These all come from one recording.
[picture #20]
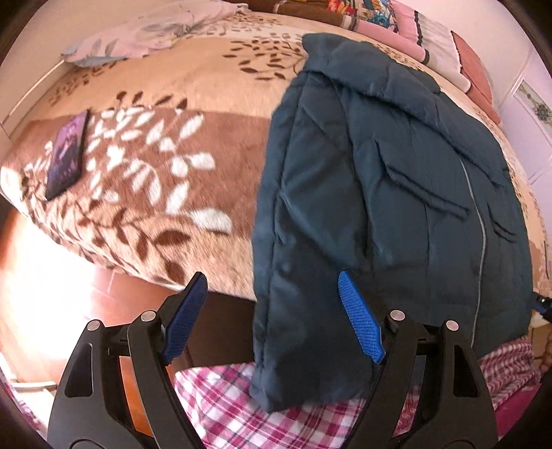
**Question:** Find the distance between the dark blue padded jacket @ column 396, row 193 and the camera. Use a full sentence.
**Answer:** From the look of it, the dark blue padded jacket @ column 396, row 193 is 157 millimeters from the camera.

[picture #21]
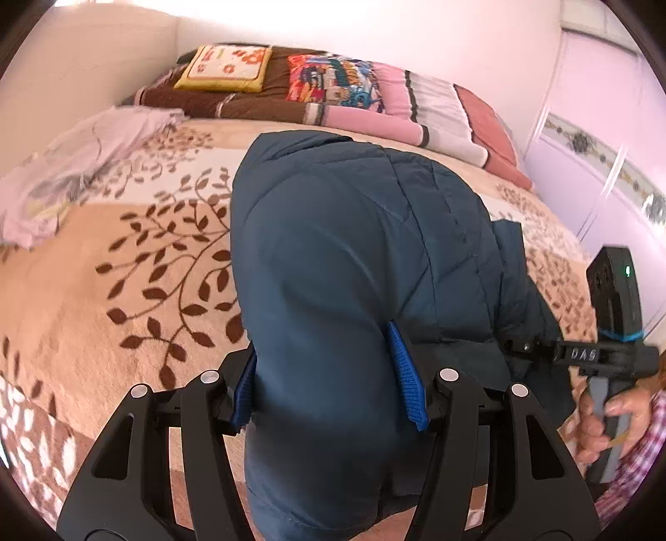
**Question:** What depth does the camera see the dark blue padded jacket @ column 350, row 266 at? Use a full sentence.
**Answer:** Measured from the camera, the dark blue padded jacket @ column 350, row 266 is 122 millimeters away.

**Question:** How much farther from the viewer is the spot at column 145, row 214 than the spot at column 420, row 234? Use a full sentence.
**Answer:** The additional distance from the camera to the spot at column 145, row 214, beyond the spot at column 420, row 234, is 141 millimeters.

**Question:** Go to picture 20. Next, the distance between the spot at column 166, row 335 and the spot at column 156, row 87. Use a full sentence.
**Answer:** The actual distance between the spot at column 166, row 335 and the spot at column 156, row 87 is close to 320 millimeters.

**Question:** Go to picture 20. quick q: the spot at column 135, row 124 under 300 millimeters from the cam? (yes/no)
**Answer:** yes

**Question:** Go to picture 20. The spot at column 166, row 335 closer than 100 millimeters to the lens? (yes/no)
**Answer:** yes

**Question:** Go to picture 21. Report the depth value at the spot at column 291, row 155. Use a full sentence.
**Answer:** Measured from the camera, the spot at column 291, row 155 is 182 millimeters away.

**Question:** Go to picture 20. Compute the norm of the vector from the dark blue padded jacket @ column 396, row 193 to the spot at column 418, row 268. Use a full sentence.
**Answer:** From the dark blue padded jacket @ column 396, row 193 to the spot at column 418, row 268 it is 66 millimeters.

